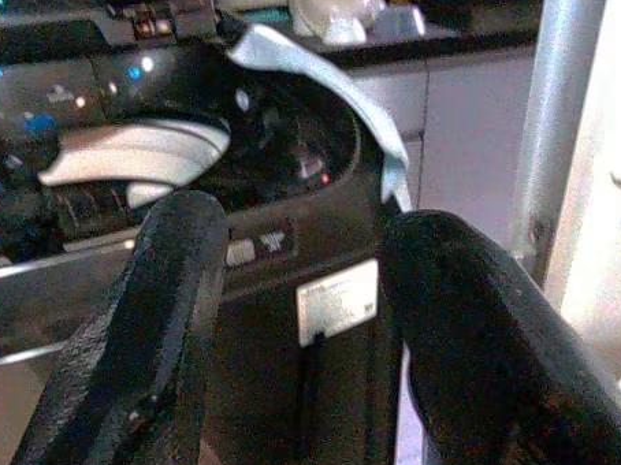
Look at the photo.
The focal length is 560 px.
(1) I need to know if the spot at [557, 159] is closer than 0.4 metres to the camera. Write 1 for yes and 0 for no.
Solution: 1
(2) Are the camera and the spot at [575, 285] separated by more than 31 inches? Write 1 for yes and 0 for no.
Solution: 0
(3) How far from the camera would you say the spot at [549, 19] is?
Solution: 292 millimetres
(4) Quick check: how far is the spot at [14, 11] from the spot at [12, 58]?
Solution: 49 millimetres
